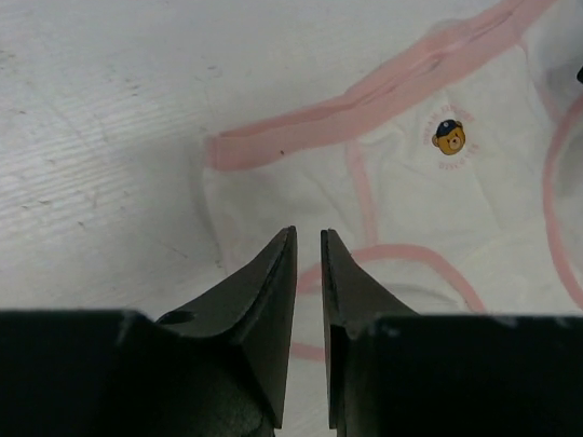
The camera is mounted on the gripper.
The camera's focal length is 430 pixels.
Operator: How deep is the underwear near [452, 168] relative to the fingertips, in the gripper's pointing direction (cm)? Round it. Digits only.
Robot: 10
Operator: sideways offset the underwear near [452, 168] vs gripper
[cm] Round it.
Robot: right: 8
